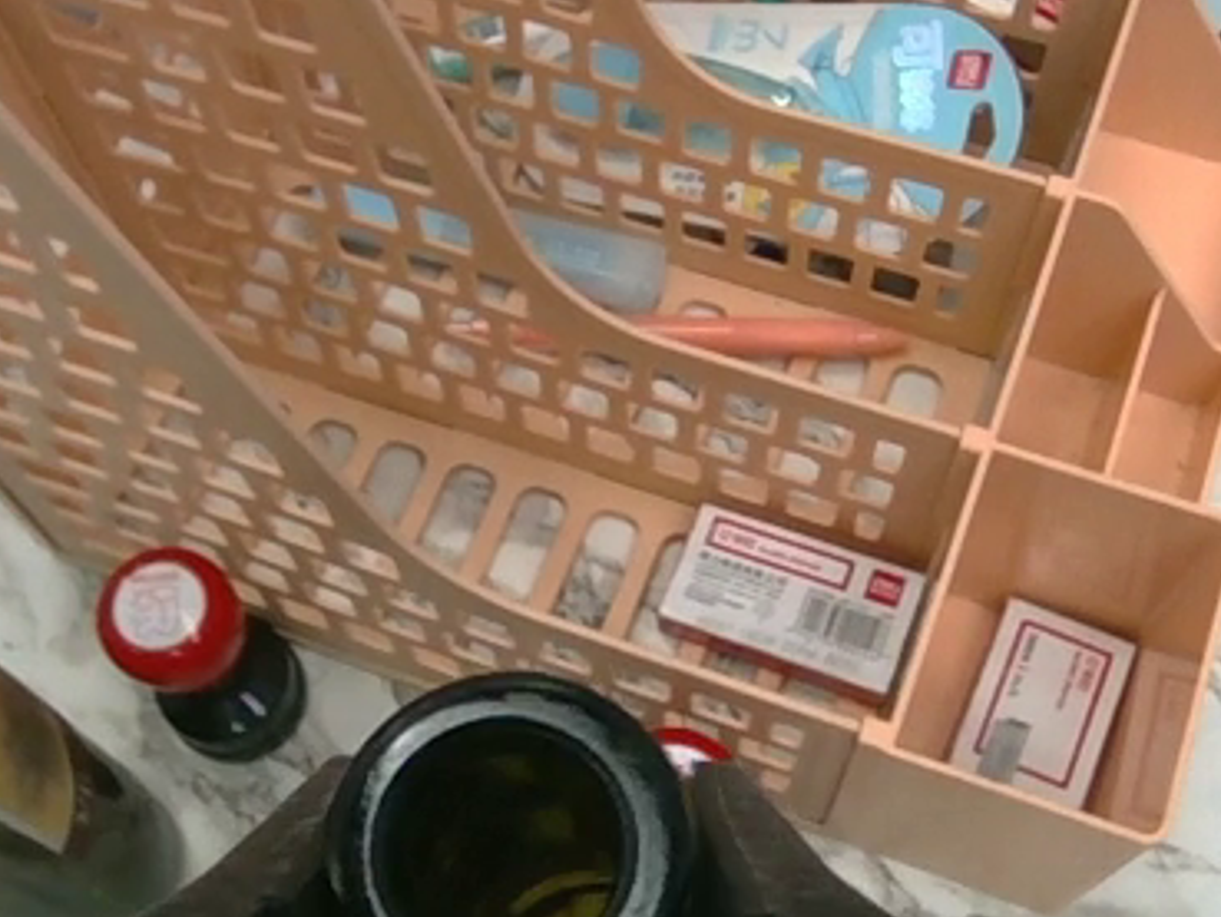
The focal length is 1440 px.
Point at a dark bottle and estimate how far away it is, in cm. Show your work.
Location: (180, 633)
Edges: (156, 696), (247, 614)
Size in the image = √((247 - 156)² + (696 - 614)²) = 122 px
True size ≈ 3.1 cm
Depth = focal length × true size / size in the image = 1440 × 3.1 / 122 = 36.6 cm
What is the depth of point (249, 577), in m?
0.396
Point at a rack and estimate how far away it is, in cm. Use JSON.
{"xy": [124, 77], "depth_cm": 34.2}
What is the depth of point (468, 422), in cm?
44.3
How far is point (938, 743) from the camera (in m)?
0.401
